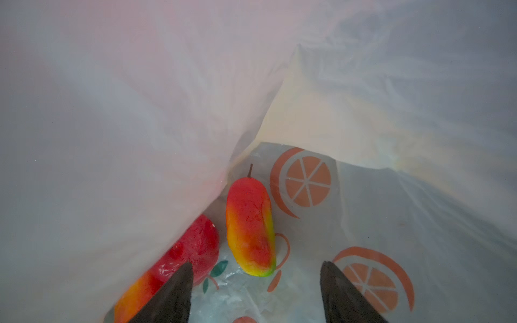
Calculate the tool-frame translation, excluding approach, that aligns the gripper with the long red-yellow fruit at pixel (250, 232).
It's 6 mm left and 28 mm down in the gripper's frame.
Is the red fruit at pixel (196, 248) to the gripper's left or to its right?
Left.
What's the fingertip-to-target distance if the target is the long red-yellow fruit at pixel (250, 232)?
I'd put it at 59 mm.
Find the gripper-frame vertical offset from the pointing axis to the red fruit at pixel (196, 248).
For the arm to point straight at the red fruit at pixel (196, 248), its up/down shift in the gripper's own frame is 52 mm down.
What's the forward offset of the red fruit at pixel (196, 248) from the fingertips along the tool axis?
Around 56 mm to go.
